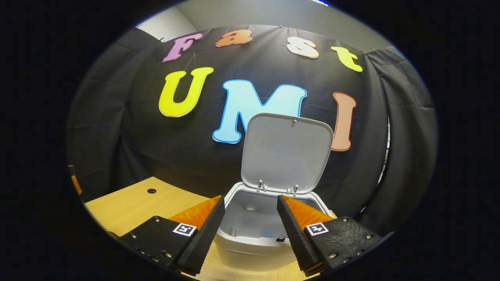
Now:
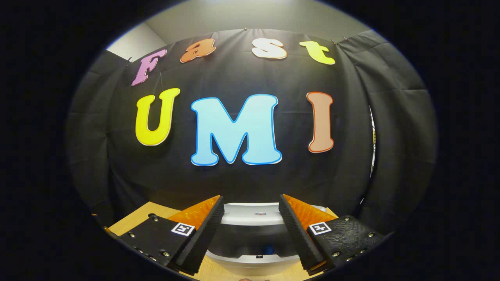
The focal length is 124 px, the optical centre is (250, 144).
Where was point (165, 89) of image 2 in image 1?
[197, 67]
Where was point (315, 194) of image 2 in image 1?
[323, 193]
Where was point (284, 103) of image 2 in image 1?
[312, 97]
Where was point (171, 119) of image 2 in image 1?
[199, 94]
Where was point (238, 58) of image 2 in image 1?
[273, 51]
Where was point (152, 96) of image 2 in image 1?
[183, 72]
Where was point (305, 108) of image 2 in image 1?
[330, 105]
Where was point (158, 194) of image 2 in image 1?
[165, 168]
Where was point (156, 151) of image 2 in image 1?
[176, 123]
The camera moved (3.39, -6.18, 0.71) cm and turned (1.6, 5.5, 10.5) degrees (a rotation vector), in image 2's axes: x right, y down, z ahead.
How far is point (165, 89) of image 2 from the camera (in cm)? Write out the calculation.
Match in image 1: (197, 67)
Lens distortion: too large to triangulate
Depth ≈ 45.2 cm
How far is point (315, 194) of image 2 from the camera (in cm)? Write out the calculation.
Match in image 1: (323, 193)
Lens distortion: too large to triangulate
Depth ≈ 52.6 cm
